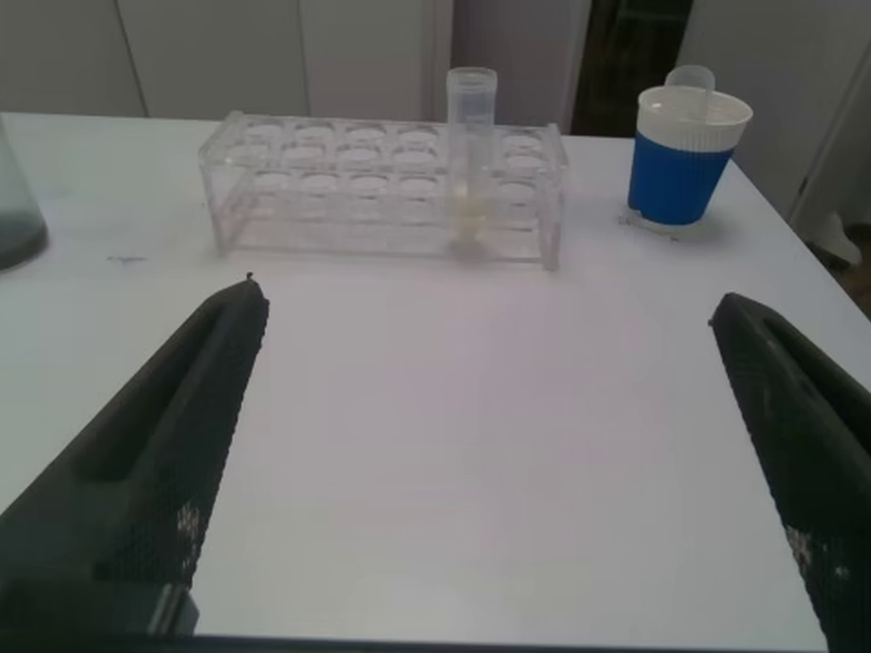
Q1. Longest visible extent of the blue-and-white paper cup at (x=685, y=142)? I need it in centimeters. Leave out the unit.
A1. 9.9

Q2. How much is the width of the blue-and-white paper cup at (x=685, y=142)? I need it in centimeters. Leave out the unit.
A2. 6.5

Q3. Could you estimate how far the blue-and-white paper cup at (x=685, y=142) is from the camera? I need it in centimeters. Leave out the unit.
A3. 40.6

